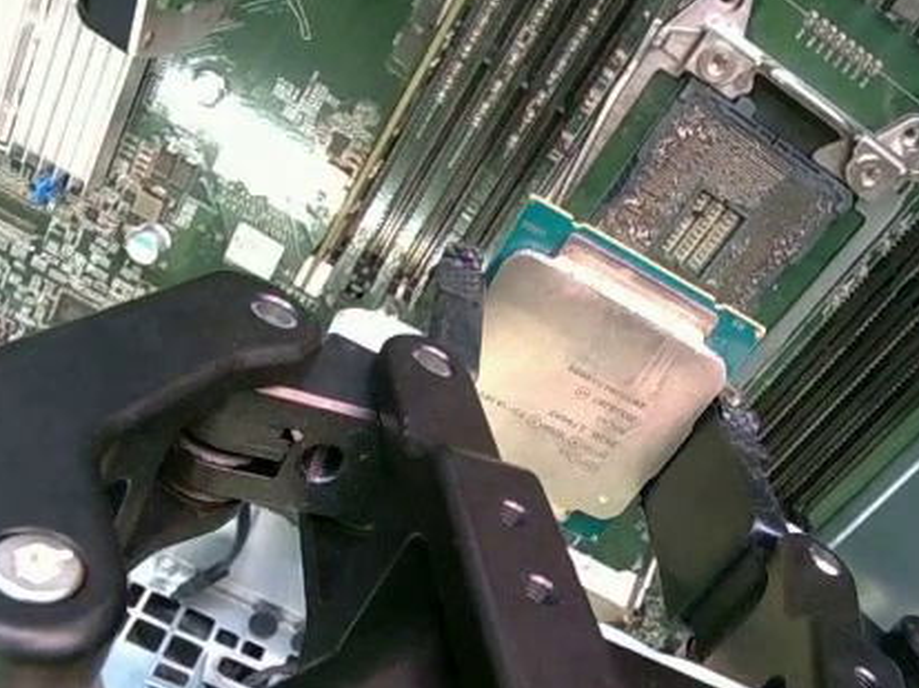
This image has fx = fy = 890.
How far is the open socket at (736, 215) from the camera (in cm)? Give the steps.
True size ≈ 5.3 cm
Edges: (639, 148), (805, 263)
Apparent size = √((805 − 639)² + (263 − 148)²) = 202 px
Distance = focal length × true size / apparent size = 890 × 5.3 / 202 = 23.4 cm
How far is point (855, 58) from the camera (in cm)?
20.2
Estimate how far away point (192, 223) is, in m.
0.229
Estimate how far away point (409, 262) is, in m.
0.229
